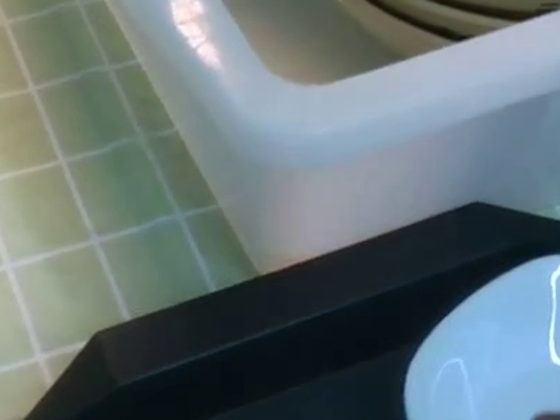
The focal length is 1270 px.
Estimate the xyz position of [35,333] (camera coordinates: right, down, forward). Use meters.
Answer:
(-0.097, 0.050, 0.501)

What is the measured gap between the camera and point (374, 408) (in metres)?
0.498

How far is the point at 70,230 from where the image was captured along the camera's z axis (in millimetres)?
532

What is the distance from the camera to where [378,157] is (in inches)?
17.62

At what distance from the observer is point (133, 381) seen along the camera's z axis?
0.451 metres

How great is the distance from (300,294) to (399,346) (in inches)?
2.29

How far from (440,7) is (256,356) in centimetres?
14.7

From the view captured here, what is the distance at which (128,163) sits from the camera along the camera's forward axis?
1.821ft

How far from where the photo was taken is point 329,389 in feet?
1.644

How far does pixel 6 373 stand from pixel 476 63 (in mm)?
213

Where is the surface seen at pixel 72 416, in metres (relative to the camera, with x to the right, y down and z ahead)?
(-0.074, 0.074, 0.450)

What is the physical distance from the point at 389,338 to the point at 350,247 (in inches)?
1.65

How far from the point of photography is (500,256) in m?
0.498

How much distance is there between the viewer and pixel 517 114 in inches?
18.22

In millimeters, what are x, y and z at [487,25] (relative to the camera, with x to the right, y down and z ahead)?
(77, -68, 479)

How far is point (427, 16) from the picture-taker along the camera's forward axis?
490 millimetres

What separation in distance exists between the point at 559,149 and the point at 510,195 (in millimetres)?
32

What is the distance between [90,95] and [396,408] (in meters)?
0.201
